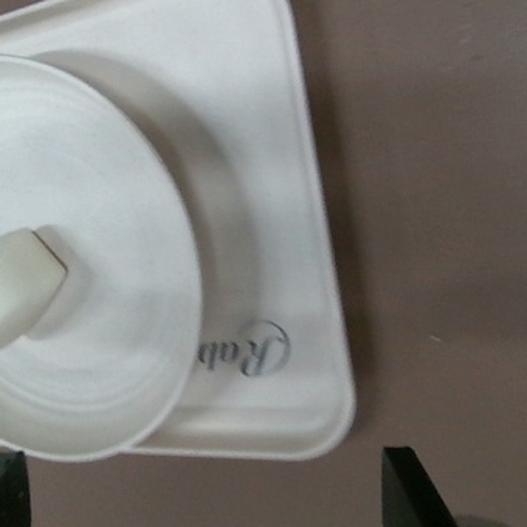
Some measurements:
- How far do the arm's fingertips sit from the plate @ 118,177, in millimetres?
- Looks like 155 millimetres.
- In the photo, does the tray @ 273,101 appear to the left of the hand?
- no
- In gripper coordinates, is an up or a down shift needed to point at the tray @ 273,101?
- For pointing at the tray @ 273,101, the required vertical shift in the gripper's own frame is up.
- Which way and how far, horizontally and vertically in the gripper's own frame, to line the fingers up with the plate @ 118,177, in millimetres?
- The gripper should go 47 millimetres to the left and 75 millimetres up.
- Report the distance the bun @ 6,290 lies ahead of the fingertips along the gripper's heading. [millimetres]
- Roughly 151 millimetres ahead of the tips.
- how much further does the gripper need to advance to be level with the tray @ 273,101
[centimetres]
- Around 9.7 centimetres to go.
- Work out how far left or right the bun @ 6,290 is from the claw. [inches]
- 4.4 inches to the left, more or less.
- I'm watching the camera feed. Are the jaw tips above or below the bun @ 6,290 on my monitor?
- In the image, the jaw tips are below the bun @ 6,290.
